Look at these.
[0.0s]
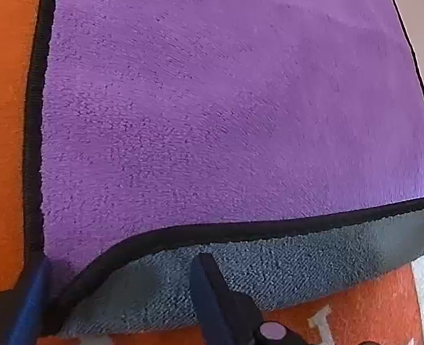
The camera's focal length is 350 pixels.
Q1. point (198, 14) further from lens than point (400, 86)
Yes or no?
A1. no

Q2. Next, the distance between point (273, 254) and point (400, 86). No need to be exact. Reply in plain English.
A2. Somewhere around 18 cm.

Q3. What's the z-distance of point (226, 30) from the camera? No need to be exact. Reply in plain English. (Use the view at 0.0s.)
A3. About 17 cm from the camera.

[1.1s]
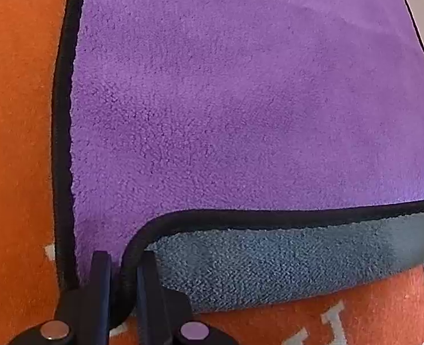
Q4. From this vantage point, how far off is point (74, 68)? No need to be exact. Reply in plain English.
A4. 14 cm or so.

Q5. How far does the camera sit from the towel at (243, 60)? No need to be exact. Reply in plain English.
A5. Around 17 cm.

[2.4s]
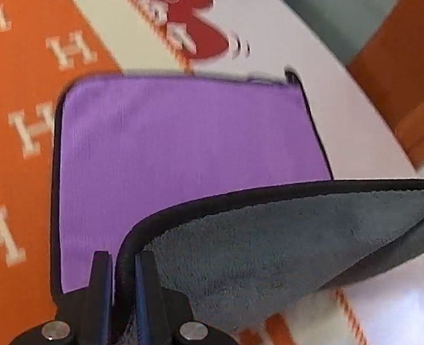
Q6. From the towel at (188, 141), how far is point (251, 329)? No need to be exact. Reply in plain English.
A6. Looks like 18 cm.

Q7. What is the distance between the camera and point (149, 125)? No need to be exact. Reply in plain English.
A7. It's roughly 33 cm from the lens.

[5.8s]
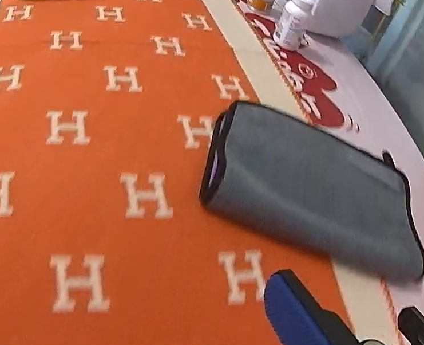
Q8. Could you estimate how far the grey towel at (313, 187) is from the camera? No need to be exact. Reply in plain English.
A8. Depth: 40 cm.

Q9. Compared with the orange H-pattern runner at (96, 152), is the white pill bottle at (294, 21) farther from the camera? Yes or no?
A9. yes

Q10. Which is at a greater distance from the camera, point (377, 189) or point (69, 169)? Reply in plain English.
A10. Point (377, 189) is the more distant one.

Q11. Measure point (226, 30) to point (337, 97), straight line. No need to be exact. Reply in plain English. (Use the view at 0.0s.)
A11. ~8 cm

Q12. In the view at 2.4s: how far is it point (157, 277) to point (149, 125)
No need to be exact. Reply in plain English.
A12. 25 cm

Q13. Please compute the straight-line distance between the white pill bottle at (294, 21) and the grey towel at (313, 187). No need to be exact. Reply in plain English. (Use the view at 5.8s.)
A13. My estimate is 32 cm.

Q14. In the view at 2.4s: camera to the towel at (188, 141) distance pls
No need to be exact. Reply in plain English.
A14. It's about 34 cm away.

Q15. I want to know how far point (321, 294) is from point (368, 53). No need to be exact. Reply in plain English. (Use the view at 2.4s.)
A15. Close to 37 cm.

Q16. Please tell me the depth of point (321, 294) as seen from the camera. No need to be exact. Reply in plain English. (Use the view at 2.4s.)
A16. Its depth is about 32 cm.

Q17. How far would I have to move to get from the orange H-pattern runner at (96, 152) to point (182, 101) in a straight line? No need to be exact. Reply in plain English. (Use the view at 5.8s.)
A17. About 14 cm.

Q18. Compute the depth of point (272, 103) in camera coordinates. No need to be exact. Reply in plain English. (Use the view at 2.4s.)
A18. Close to 40 cm.

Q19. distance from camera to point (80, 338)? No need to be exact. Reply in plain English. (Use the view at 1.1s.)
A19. Depth: 7 cm.

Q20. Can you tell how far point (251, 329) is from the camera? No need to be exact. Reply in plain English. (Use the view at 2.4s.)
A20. Roughly 28 cm from the viewpoint.

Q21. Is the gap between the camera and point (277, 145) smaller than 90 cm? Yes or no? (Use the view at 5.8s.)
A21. yes

